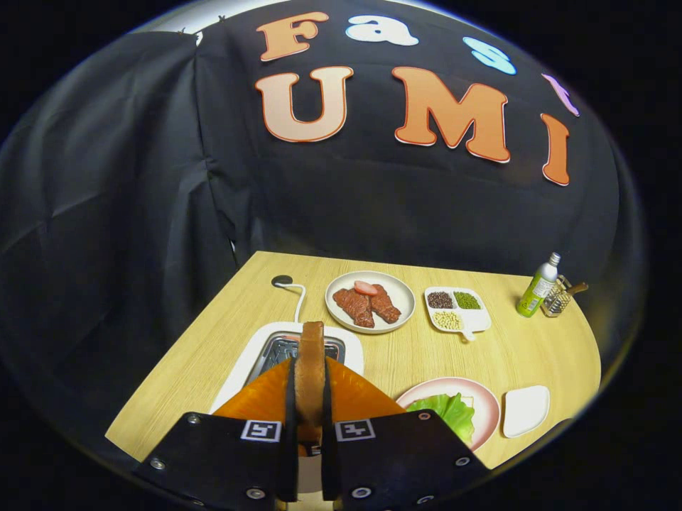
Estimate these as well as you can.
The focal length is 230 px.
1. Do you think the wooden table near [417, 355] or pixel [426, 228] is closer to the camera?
the wooden table near [417, 355]
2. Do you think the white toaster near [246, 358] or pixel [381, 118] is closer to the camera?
the white toaster near [246, 358]
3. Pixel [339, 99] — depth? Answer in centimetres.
52.9 cm
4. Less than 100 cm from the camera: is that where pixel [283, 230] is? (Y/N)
Y
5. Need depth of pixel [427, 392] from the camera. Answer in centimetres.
29.4 cm
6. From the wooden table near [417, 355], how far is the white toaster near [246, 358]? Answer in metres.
0.308 m
